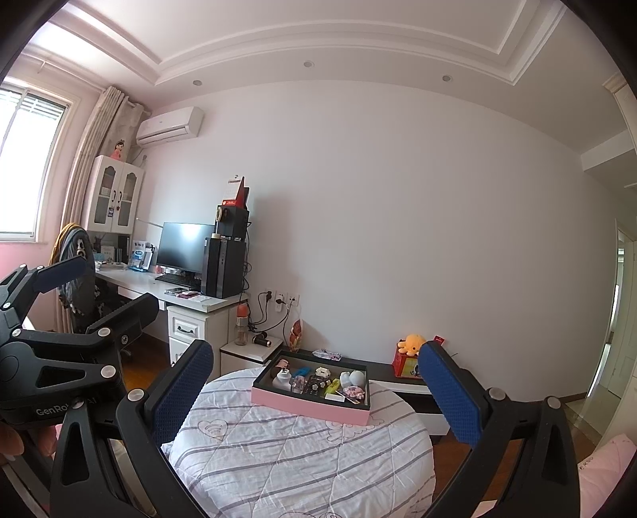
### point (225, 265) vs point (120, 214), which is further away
Point (120, 214).

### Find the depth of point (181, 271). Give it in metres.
About 1.76 m.

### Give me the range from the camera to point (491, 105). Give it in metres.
About 1.31 m.

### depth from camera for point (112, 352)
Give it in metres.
About 0.08 m.

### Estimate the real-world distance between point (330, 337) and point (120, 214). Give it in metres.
About 2.24 m.

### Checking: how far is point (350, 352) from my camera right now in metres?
About 1.64 m.

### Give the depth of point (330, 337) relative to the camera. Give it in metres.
About 1.66 m.

